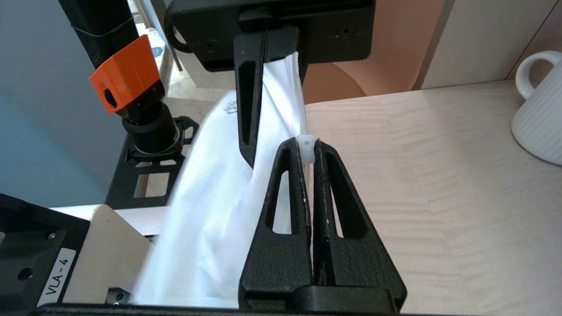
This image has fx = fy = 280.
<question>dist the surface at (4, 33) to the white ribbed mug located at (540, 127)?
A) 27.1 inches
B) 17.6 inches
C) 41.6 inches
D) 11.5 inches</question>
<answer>C</answer>
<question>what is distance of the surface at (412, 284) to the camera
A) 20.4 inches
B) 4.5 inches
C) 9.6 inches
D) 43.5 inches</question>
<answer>C</answer>
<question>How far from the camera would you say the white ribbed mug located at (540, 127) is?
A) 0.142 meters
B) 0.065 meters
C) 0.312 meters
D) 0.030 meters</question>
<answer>C</answer>
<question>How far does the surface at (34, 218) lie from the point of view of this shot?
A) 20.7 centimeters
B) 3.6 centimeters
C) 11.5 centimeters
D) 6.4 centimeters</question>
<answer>A</answer>
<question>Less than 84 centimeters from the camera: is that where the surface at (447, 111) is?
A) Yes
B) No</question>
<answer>A</answer>
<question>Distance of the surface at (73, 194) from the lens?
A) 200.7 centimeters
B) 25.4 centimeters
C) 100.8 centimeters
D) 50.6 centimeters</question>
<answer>C</answer>
